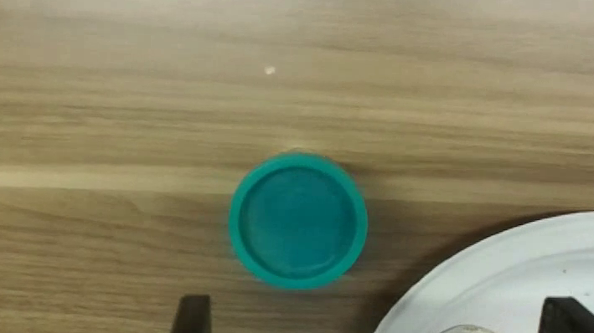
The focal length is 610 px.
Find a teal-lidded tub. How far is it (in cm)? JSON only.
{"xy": [297, 221], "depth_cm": 22.7}
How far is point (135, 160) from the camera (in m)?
0.28
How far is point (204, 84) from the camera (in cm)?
26.6
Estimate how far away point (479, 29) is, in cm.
24.9
